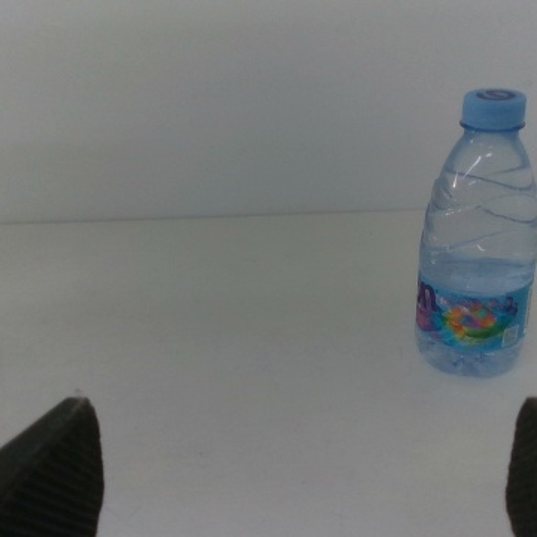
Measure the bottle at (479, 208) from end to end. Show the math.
Actual size ~ 16.4 cm
Opposite edges: (471, 374), (486, 90)
Size in pixels = sqrt((486 - 471)**2 + (374 - 90)**2) = 284 px
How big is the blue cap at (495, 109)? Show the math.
Actual size ~ 2.9 cm
Opposite edges: (463, 109), (524, 109)
Size in pixels = 524 - 463 = 61 px
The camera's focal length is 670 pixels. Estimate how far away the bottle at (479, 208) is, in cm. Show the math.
Depth = focal length * actual size / size in pixels = 670 * 16.4 / 284 = 38.7 cm
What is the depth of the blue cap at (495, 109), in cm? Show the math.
Depth = focal length * actual size / size in pixels = 670 * 2.9 / 61 = 31.9 cm
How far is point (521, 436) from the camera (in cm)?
11.3
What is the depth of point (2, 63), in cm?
59.3
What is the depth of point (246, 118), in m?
0.609
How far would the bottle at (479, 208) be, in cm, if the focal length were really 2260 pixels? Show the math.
Depth = focal length * actual size / size in pixels = 2260 * 16.4 / 284 = 130.5 cm
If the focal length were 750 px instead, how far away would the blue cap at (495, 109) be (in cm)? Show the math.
Depth = focal length * actual size / size in pixels = 750 * 2.9 / 61 = 35.7 cm
